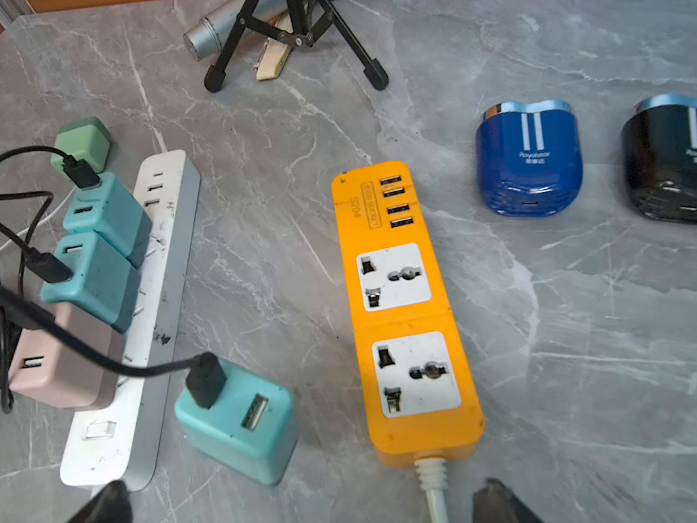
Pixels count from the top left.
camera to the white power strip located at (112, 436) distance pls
approx. 20.8 centimetres
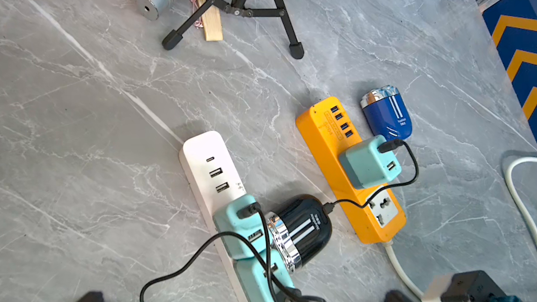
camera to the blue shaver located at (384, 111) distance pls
approx. 36.7 centimetres
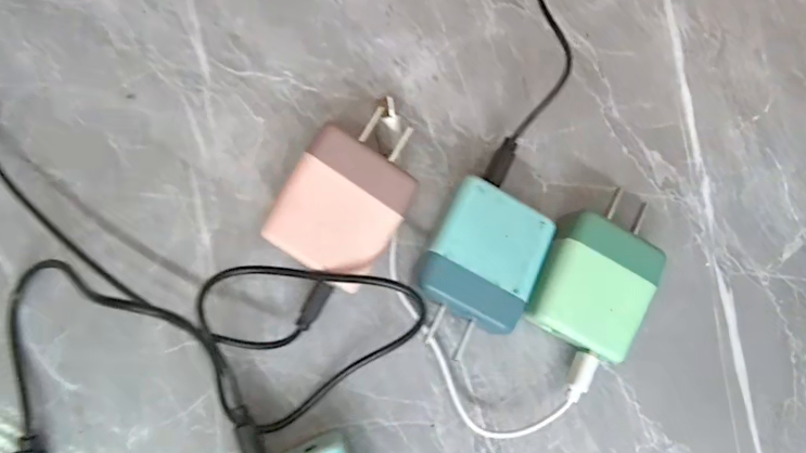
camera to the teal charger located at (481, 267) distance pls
approx. 27.0 centimetres
